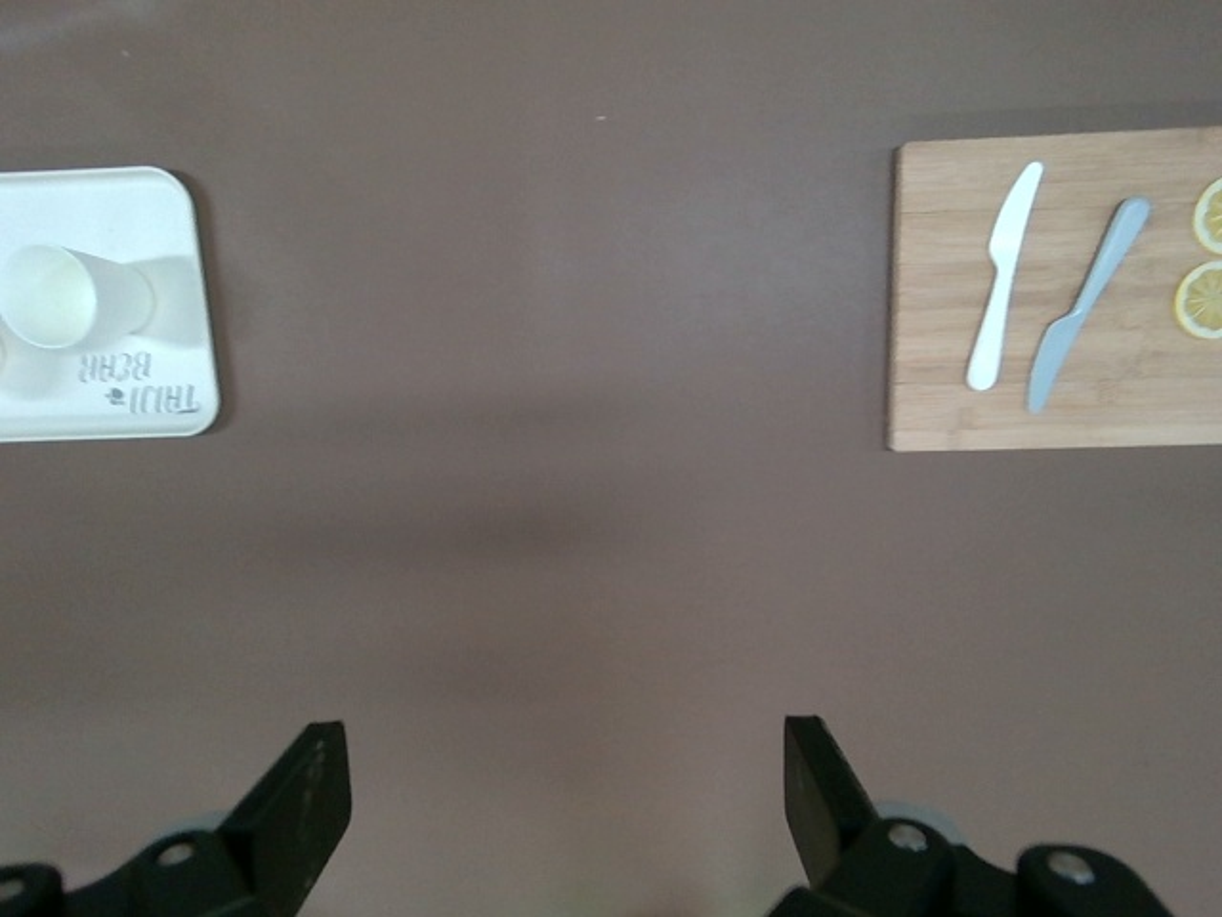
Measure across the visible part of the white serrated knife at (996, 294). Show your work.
Actual span ≈ 16.6 cm
Edge pixels: (976, 388), (1024, 169)
Span in the image = sqrt((1024 - 976)^2 + (388 - 169)^2) = 224 px
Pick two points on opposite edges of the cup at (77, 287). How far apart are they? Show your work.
Actual span ≈ 6.7 cm
Edge pixels: (77, 251), (77, 342)
Span in the image = 342 - 251 = 91 px
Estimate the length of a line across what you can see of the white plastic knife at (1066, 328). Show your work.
Actual span ≈ 16.6 cm
Edge pixels: (1027, 399), (1139, 197)
Span in the image = sqrt((1139 - 1027)^2 + (399 - 197)^2) = 231 px
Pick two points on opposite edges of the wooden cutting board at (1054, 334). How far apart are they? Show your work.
Actual span ≈ 23.6 cm
Edge pixels: (1054, 136), (1054, 446)
Span in the image = 446 - 136 = 310 px
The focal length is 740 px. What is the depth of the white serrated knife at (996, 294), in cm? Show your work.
Depth = focal length * actual span / span in the image = 740 * 16.6 / 224 = 54.8 cm
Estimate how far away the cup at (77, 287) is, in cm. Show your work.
Depth = focal length * actual span / span in the image = 740 * 6.7 / 91 = 54.5 cm
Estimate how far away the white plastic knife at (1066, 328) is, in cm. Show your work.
Depth = focal length * actual span / span in the image = 740 * 16.6 / 231 = 53.2 cm
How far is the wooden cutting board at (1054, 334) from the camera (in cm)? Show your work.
Depth = focal length * actual span / span in the image = 740 * 23.6 / 310 = 56.3 cm
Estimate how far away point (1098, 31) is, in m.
0.543
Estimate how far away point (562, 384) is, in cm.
61.5
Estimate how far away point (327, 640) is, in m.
0.671
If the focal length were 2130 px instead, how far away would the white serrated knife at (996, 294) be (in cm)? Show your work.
Depth = focal length * actual span / span in the image = 2130 * 16.6 / 224 = 157.8 cm
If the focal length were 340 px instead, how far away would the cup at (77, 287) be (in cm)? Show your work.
Depth = focal length * actual span / span in the image = 340 * 6.7 / 91 = 25.0 cm
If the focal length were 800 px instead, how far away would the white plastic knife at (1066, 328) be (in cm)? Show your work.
Depth = focal length * actual span / span in the image = 800 * 16.6 / 231 = 57.5 cm
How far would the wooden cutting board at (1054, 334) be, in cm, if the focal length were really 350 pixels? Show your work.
Depth = focal length * actual span / span in the image = 350 * 23.6 / 310 = 26.6 cm
